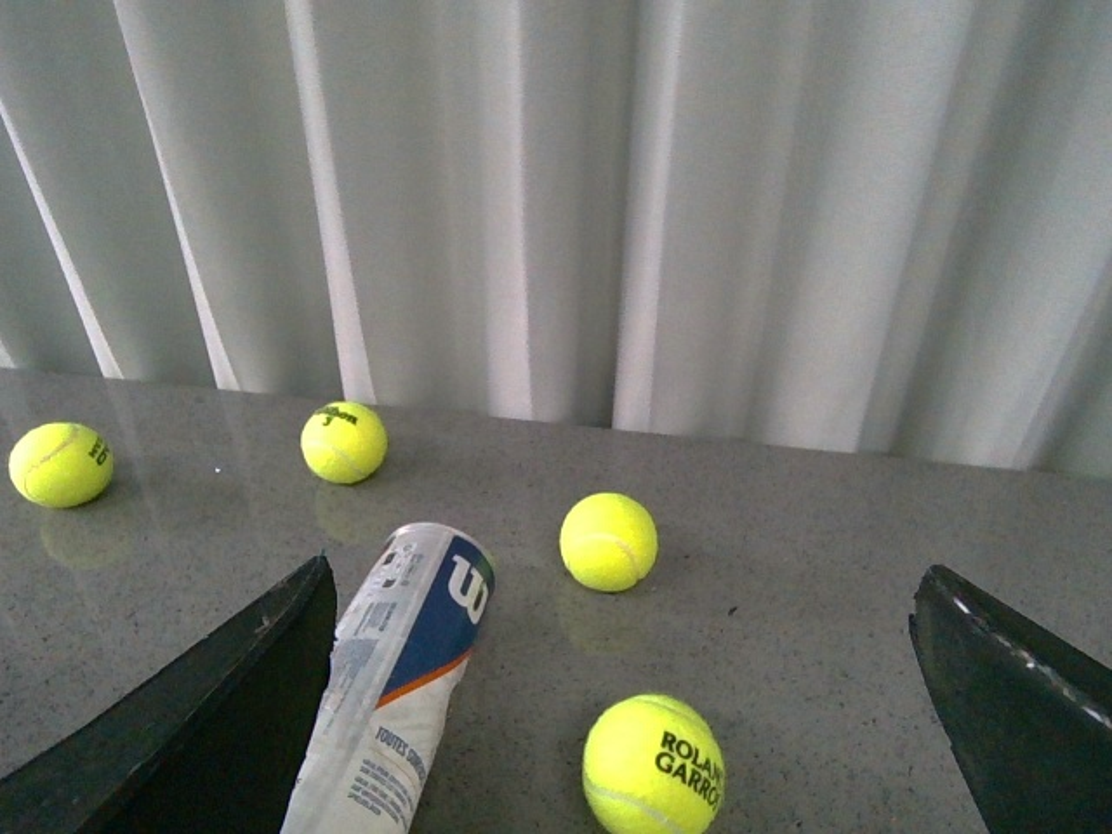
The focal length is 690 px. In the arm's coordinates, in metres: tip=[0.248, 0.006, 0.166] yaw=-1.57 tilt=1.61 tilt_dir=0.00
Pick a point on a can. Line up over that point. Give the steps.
Can: pixel (407, 629)
Going straight down, the gripper lands: below the picture
Gap right in the picture ≈ -0.088 m
Gap up in the picture ≈ 0.183 m
Picture right, in the arm's axes = (cos(yaw), sin(yaw)) = (cos(-1.57), sin(-1.57)) = (0.001, -1.000)
Picture up, in the arm's axes = (-sin(yaw), cos(yaw)) = (1.000, 0.001)
Move = gap right × picture right + gap up × picture up = -0.088 × (0.001, -1.000) + 0.183 × (1.000, 0.001) = (0.183, 0.088) m
New position = tip + move = (0.248, 0.006) + (0.183, 0.088) = (0.431, 0.094) m
Length of the move = √(0.183² + 0.088²) = 0.203 m
Lined up before moving (within 0.02 m)? 0.203 ≥ 0.02, so no
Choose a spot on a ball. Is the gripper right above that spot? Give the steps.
Ball: pixel (654, 768)
Going straight down, the gripper lands: below the picture
Gap right in the picture ≈ 0.032 m
Gap up in the picture ≈ 0.129 m
Picture right, in the arm's axes = (cos(yaw), sin(yaw)) = (cos(-1.57), sin(-1.57)) = (0.001, -1.000)
Picture up, in the arm's axes = (-sin(yaw), cos(yaw)) = (1.000, 0.001)
Move = gap right × picture right + gap up × picture up = 0.032 × (0.001, -1.000) + 0.129 × (1.000, 0.001) = (0.129, -0.032) m
New position = tip + move = (0.248, 0.006) + (0.129, -0.032) = (0.377, -0.026) m
Length of the move = √(0.129² + (-0.032)²) = 0.133 m
Lined up (within 0.02 m)? 0.133 ≥ 0.02, so no
